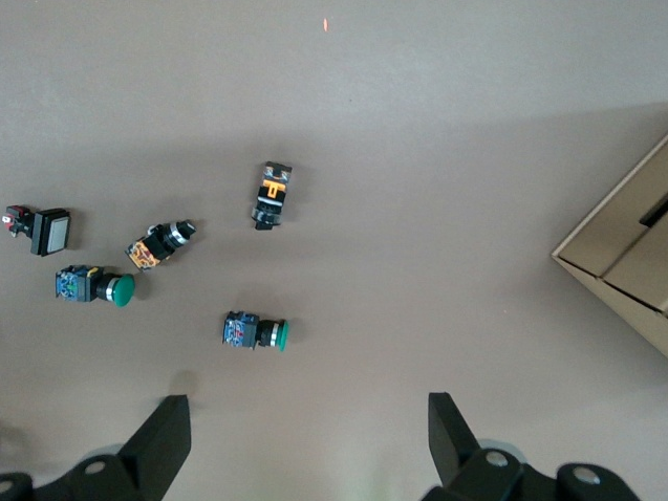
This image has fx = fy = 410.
Taking depth into account, pixel (446, 280) and pixel (278, 224) are 22.4cm apart.
Pixel (520, 18) and pixel (446, 280) differ in depth, and the closer of them is pixel (520, 18).
The estimated distance from pixel (18, 426) to pixel (520, 18) is 81.4cm.
Between pixel (18, 426) and pixel (94, 207), the one lying at greater depth is pixel (18, 426).
The range from the camera to pixel (278, 224) is 46.3cm.
Seen from the camera, pixel (636, 262) lies at a depth of 40.3cm.
Pixel (330, 170) is at a depth of 46.8cm.
